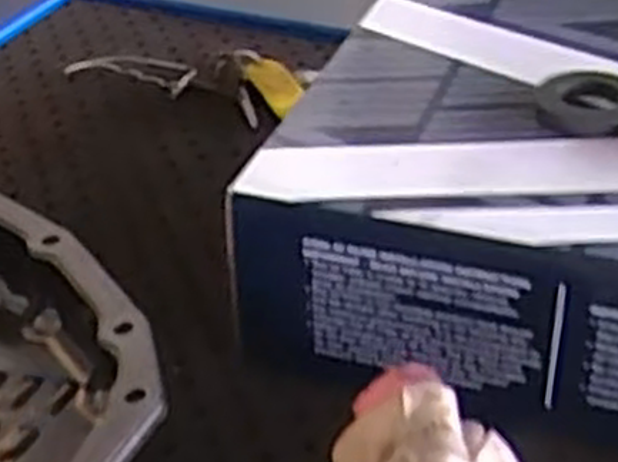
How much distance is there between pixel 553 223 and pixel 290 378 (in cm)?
11.8

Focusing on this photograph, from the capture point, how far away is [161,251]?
50.7cm

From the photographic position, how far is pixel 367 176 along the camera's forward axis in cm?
39.0

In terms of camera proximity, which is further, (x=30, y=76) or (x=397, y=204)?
(x=30, y=76)

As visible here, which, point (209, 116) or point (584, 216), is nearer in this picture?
point (584, 216)

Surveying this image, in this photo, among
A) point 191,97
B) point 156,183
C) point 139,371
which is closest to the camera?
point 139,371

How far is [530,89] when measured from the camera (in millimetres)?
425

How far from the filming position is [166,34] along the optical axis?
26.87 inches

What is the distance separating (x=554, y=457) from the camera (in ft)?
1.259

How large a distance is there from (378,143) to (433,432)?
13.1cm

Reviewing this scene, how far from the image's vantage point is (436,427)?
1.024ft

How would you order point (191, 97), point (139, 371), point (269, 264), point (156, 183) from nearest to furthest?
point (139, 371), point (269, 264), point (156, 183), point (191, 97)

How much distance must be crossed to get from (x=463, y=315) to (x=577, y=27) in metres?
0.159

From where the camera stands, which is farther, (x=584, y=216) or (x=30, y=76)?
(x=30, y=76)

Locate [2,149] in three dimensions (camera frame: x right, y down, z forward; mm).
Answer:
(-163, -44, 588)

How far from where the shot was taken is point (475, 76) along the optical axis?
0.437m

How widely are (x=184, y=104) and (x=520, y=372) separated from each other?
0.279 metres

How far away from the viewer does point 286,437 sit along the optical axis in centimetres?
40.4

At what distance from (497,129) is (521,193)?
44mm

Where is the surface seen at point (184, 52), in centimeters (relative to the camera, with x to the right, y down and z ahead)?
(-7.4, -10.6, 66.5)

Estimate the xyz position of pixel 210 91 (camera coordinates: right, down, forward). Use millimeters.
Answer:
(-53, -74, 599)

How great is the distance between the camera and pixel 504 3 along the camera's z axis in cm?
50.0

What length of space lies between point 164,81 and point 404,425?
1.145ft
